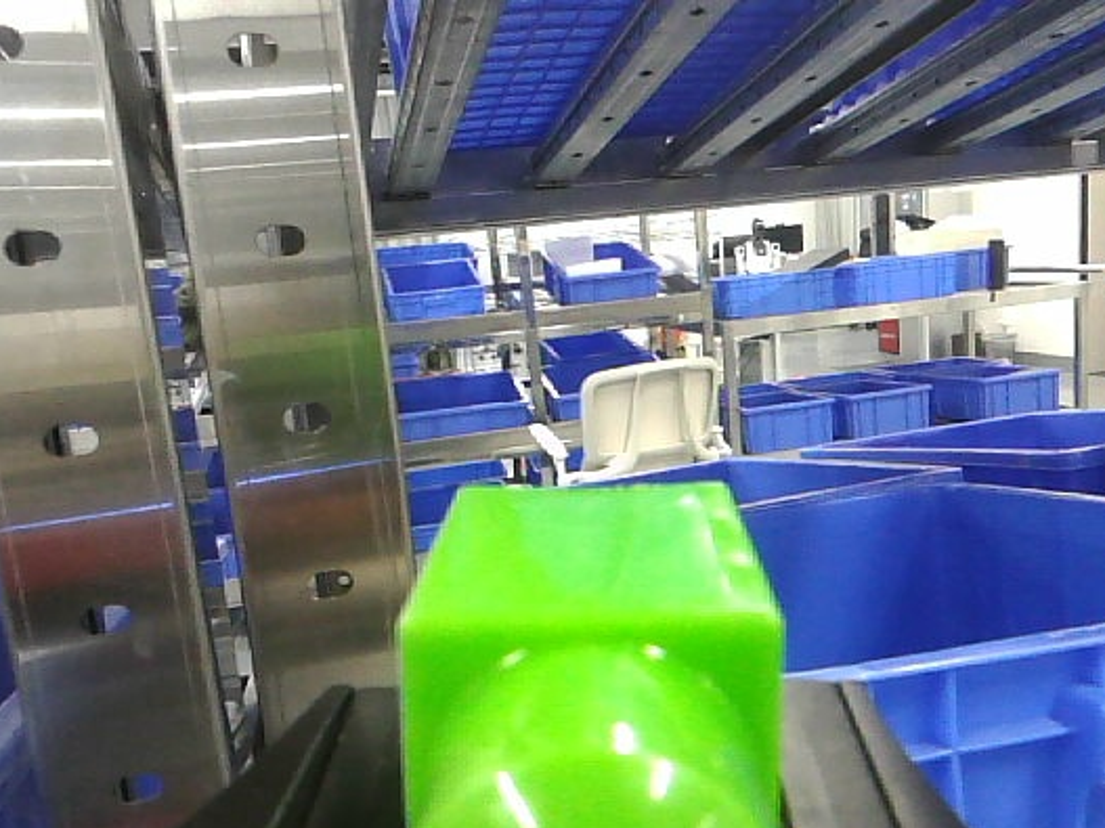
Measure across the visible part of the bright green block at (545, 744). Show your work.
True size ~ 3.1 cm
Edge pixels: (403, 744), (781, 744)
Apparent size = 781 - 403 = 378 px
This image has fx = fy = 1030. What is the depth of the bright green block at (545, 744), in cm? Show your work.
Depth = focal length * true size / apparent size = 1030 * 3.1 / 378 = 8.4 cm
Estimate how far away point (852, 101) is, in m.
1.007
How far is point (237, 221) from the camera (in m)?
0.280
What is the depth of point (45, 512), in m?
0.267
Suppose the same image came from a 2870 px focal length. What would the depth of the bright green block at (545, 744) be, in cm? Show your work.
Depth = focal length * true size / apparent size = 2870 * 3.1 / 378 = 23.5 cm
